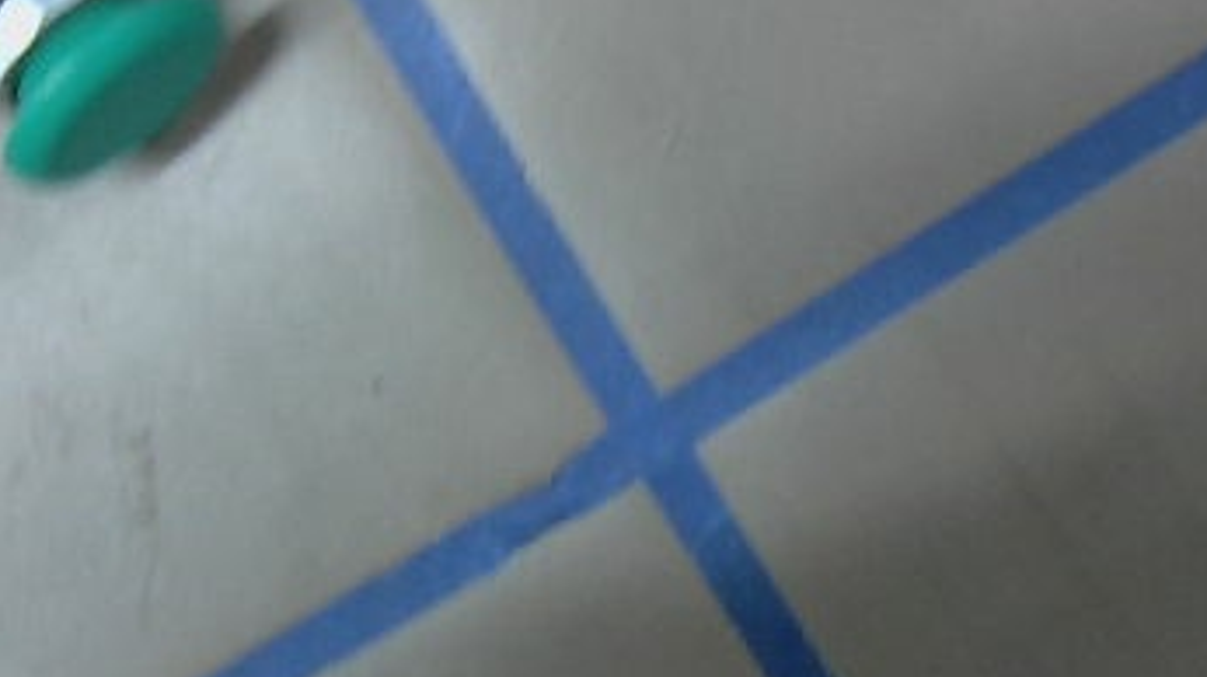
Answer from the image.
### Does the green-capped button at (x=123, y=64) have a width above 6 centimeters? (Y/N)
N

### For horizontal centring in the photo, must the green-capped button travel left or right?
right

